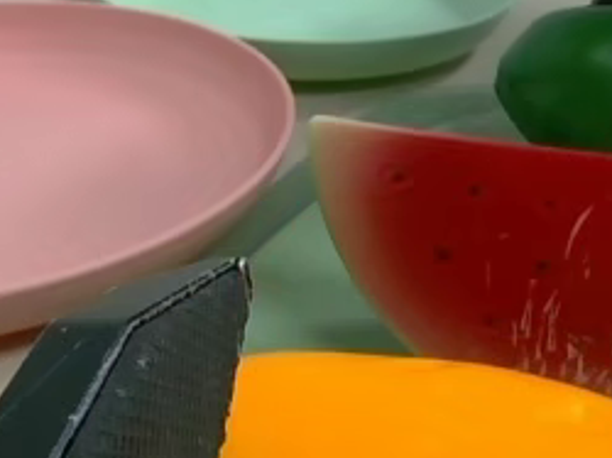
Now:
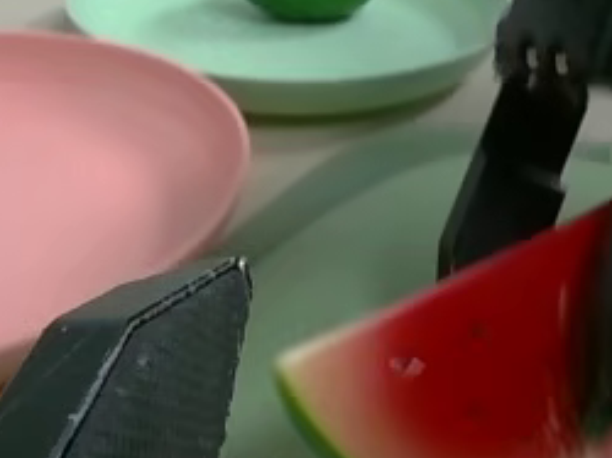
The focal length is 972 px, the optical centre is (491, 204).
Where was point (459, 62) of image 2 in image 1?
[472, 29]
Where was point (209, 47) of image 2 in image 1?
[223, 23]
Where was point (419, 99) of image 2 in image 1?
[436, 65]
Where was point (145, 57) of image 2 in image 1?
[173, 22]
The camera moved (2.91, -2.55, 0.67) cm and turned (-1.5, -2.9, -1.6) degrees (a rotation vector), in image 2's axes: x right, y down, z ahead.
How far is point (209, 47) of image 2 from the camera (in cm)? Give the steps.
Match in image 1: (223, 23)
Lens distortion: small
Corrected for the turn = (223, 23) rotated by (1.5, 2.9, 1.6) degrees = (279, -8)
Shift in x = 279 - 209 = 70 px
Pixels from centre = 279 - 491 = -212 px
Depth = (focal length * move right - pixels from centre * move ahead) / shift = (972 * 2.91 - (-212) * 0.67) / 70 = (2828.52 - (-142.04)) / 70 = 2970.56 / 70 = 42.4 cm
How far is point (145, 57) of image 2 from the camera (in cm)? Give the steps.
Match in image 1: (173, 22)
Lens distortion: small
Corrected for the turn = (173, 22) rotated by (1.5, 2.9, 1.6) degrees = (231, -10)
Shift in x = 231 - 145 = 86 px
Pixels from centre = 231 - 491 = -260 px
Depth = (focal length * move right - pixels from centre * move ahead) / shift = (972 * 2.91 - (-260) * 0.67) / 86 = (2828.52 - (-174.2)) / 86 = 3002.72 / 86 = 34.9 cm
